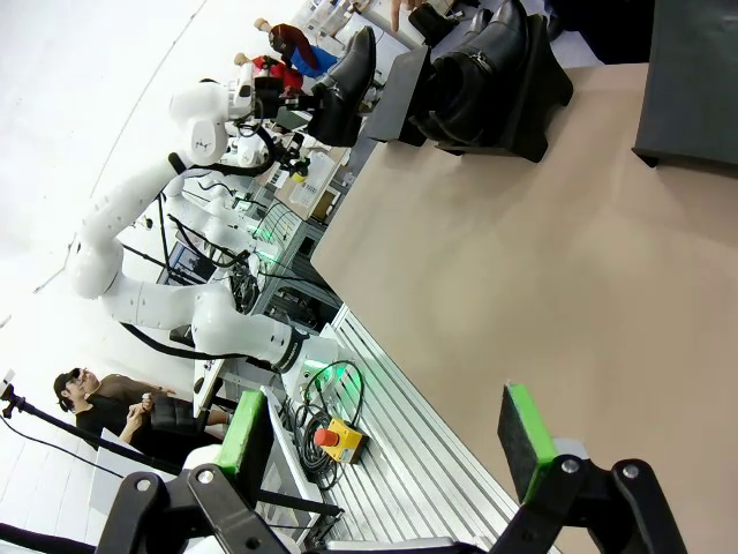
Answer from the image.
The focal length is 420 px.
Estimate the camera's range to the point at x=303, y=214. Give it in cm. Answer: 196.1cm
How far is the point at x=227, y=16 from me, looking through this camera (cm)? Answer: 306.0cm
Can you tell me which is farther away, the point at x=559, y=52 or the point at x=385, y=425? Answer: the point at x=559, y=52
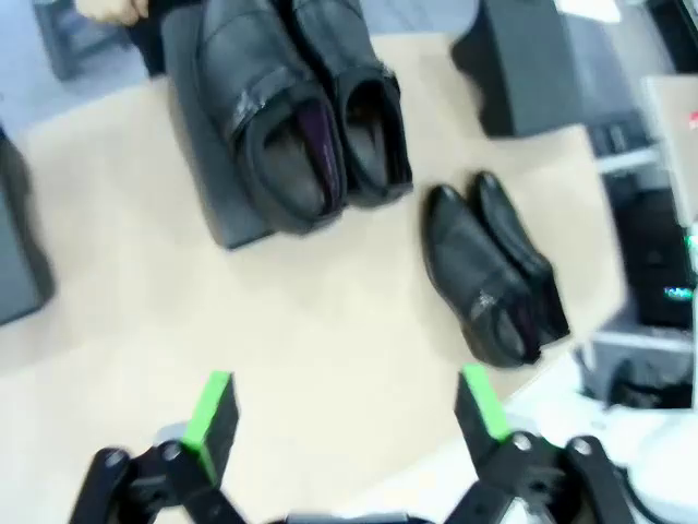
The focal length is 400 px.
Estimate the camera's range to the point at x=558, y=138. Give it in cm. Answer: 64.1cm
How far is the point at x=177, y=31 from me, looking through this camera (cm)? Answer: 30.0cm
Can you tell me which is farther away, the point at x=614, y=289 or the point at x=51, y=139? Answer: the point at x=614, y=289
